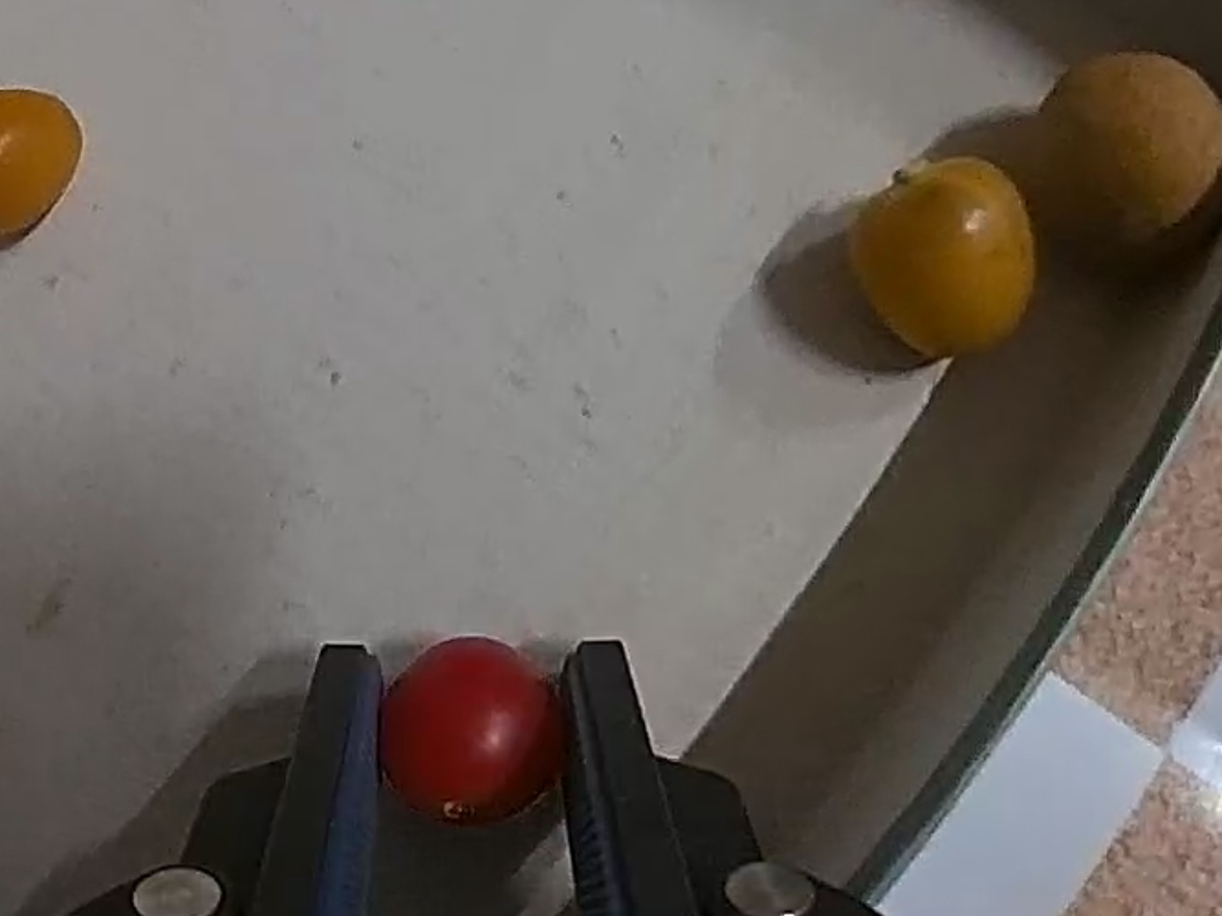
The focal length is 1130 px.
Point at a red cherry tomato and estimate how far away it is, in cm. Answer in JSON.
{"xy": [466, 722], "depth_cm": 11.1}
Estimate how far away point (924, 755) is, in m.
0.097
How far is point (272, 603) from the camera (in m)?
0.140
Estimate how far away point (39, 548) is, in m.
0.148
